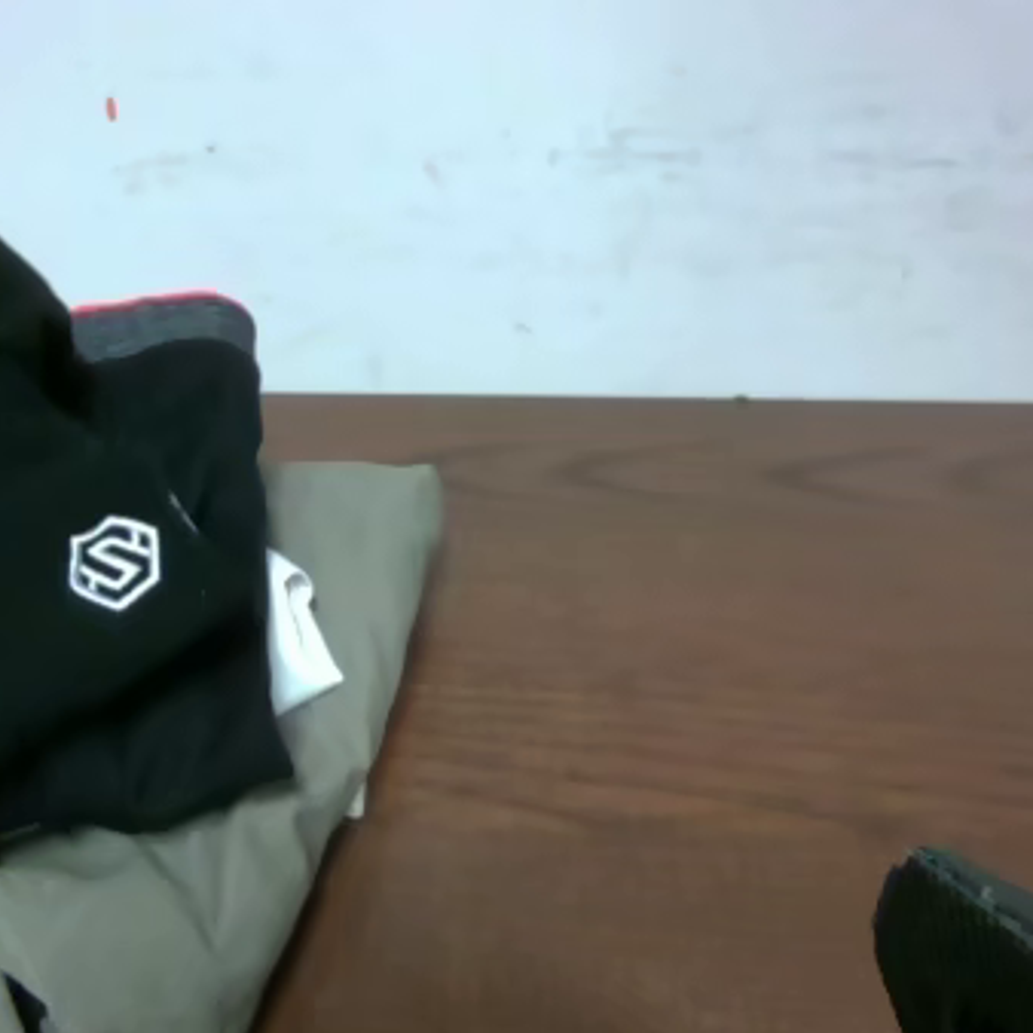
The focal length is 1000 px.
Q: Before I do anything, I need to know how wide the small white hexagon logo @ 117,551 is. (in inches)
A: Approx. 0.8 inches.
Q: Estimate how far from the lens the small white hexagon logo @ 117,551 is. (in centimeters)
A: Approx. 23.5 centimeters.
